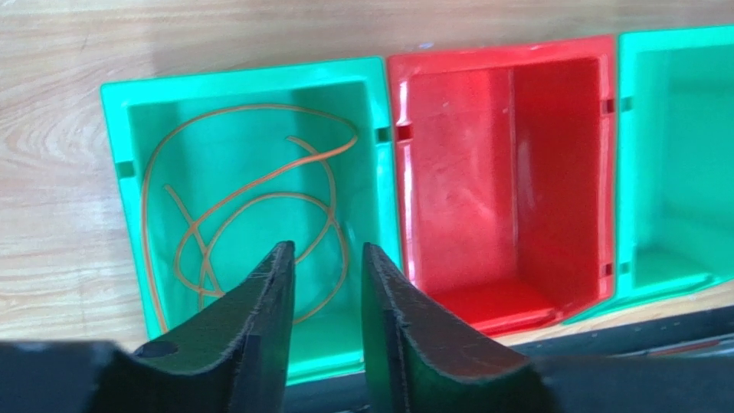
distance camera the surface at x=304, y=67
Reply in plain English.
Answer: Roughly 21.0 cm from the viewpoint.
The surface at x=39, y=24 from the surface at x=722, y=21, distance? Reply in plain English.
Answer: It comes to 44.2 cm.
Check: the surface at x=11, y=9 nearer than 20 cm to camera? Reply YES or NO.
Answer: NO
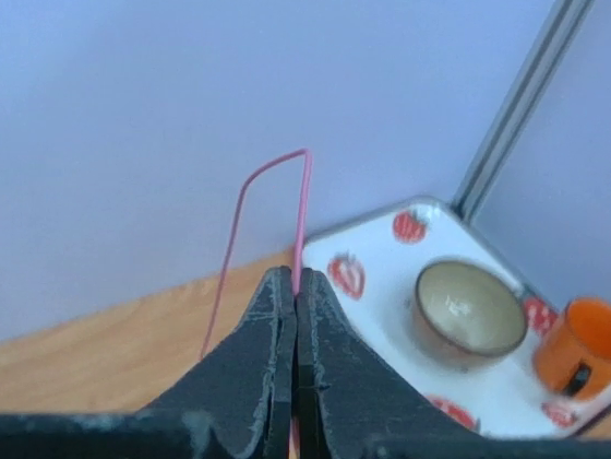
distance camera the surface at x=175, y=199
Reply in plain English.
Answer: Roughly 67.9 cm from the viewpoint.
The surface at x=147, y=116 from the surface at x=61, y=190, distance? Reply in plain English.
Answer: It comes to 9.4 cm.
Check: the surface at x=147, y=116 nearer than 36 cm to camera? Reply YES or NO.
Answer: NO
